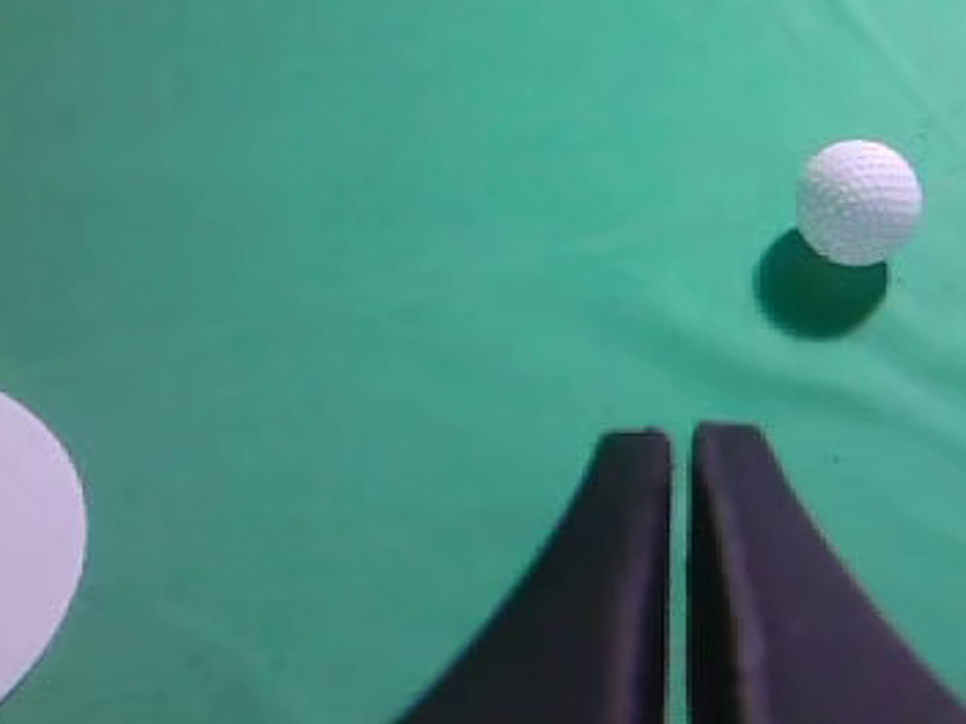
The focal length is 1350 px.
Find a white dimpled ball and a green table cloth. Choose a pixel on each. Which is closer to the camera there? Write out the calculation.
White dimpled ball: pixel (857, 187), depth: about 41.2 cm
Green table cloth: pixel (325, 111), depth: about 47.1 cm
Comparison: 41.2 < 47.1
Answer: white dimpled ball
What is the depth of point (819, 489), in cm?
37.7
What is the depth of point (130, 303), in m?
0.40
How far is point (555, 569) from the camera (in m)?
0.09
